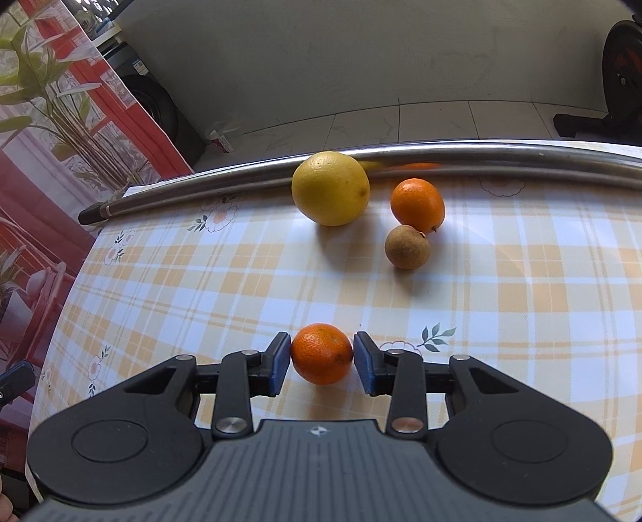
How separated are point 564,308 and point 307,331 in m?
0.154

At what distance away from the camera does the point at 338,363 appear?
0.418 feet

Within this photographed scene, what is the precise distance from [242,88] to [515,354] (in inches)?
57.06

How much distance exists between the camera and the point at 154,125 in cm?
74.8

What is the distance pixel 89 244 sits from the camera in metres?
0.663

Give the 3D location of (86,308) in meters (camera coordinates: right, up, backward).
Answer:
(-0.325, -0.061, -0.324)

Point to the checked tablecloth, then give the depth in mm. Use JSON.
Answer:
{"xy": [521, 301], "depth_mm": 150}

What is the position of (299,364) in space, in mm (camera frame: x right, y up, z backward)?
(-8, -45, -129)

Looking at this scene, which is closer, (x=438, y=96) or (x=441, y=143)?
(x=441, y=143)

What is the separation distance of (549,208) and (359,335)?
17.4 centimetres

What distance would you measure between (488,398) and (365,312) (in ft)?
0.420

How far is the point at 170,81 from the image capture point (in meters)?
1.181

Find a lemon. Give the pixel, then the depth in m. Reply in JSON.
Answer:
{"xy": [330, 188], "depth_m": 0.197}

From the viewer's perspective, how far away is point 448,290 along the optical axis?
0.174 meters

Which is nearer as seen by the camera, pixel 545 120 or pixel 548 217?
pixel 548 217

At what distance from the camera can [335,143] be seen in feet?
3.698

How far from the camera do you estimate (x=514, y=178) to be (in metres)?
0.194

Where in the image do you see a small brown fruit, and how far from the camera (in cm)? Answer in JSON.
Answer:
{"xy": [407, 247], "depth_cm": 17.4}

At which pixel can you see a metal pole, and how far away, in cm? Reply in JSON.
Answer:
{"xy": [481, 150], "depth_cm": 19.3}

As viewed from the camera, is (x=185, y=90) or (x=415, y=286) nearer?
(x=415, y=286)

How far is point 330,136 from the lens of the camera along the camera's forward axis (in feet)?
3.831

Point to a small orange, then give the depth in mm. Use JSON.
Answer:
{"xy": [321, 353], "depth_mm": 126}
